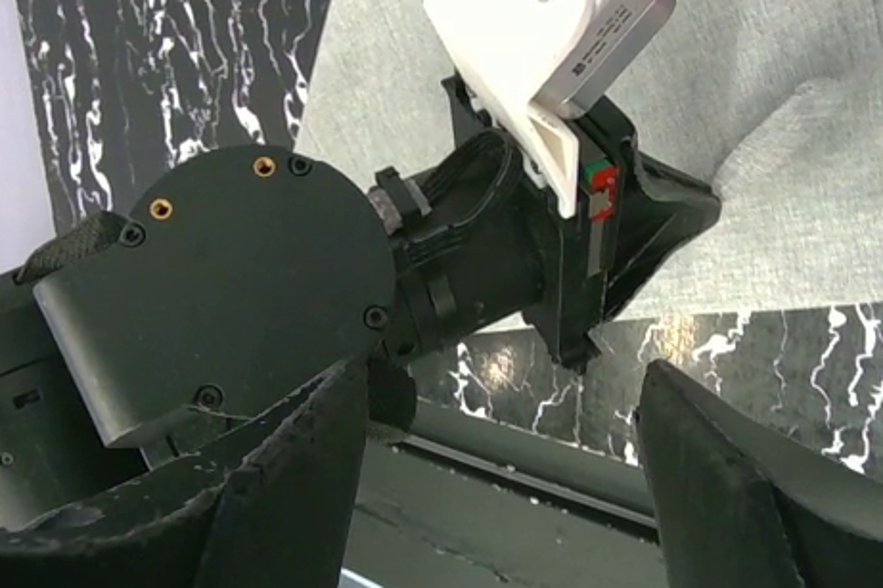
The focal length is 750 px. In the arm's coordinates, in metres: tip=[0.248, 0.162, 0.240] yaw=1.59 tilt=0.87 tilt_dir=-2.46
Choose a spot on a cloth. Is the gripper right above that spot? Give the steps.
Cloth: at (774, 90)
Going straight down, the gripper lands at: (800, 219)
Offset right in the picture ≈ -0.014 m
Offset up in the picture ≈ 0.055 m
Picture right, in the arm's axes = (cos(yaw), sin(yaw)) = (cos(1.59), sin(1.59)) = (-0.019, 1.000)
Picture up, in the arm's axes = (-sin(yaw), cos(yaw)) = (-1.000, -0.019)
Move = offset right × picture right + offset up × picture up = -0.014 × (-0.019, 1.000) + 0.055 × (-1.000, -0.019) = (-0.055, -0.015) m
Goal = tip + move = (0.248, 0.162) + (-0.055, -0.015) = (0.193, 0.147) m
Length of the move = √((-0.055)² + (-0.015)²) = 0.057 m
Lined up (within 0.02 m)? 0.057 ≥ 0.02, so no
